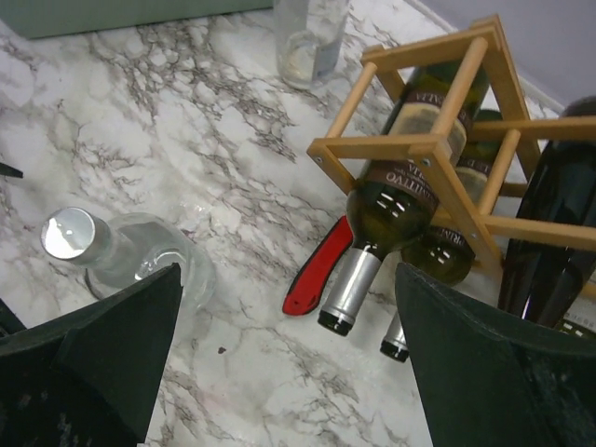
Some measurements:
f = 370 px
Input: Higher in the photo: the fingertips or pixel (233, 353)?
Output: the fingertips
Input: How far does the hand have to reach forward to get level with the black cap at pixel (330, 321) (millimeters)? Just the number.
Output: 47
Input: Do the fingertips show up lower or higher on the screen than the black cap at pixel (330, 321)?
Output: higher
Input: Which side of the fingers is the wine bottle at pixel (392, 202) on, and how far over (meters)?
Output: 0.080 right
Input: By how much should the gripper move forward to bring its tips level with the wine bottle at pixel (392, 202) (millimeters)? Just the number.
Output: 122
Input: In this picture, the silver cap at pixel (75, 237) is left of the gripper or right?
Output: left
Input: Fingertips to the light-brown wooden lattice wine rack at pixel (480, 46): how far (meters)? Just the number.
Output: 0.243
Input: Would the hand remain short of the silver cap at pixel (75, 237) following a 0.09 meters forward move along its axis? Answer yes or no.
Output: no
